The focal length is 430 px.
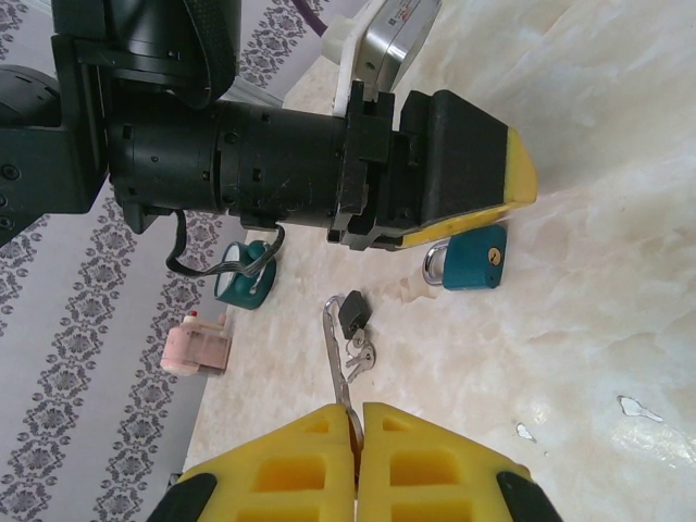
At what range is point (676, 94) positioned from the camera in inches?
7.49

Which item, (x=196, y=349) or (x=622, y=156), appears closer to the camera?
(x=622, y=156)

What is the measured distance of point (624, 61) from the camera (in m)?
0.218

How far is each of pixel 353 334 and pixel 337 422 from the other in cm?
27.4

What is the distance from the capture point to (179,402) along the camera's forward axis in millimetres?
757

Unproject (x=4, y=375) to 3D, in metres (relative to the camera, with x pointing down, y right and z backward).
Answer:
(0.166, -0.517, -0.637)

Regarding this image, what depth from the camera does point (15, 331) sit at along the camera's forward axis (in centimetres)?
65.0

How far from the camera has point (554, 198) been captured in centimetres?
23.0

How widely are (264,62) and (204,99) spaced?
2.252 ft

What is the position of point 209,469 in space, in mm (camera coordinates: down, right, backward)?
(31, -21, -66)

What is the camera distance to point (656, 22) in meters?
0.209

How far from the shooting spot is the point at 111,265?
2.395 feet

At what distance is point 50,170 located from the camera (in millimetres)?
168

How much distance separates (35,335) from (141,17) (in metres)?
0.681

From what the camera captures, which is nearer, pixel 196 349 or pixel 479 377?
pixel 479 377

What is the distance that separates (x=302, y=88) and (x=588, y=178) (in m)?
0.638

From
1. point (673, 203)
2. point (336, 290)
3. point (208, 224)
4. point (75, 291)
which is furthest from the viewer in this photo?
point (208, 224)

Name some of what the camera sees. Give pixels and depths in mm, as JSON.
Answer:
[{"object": "silver key", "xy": [367, 355], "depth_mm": 331}]
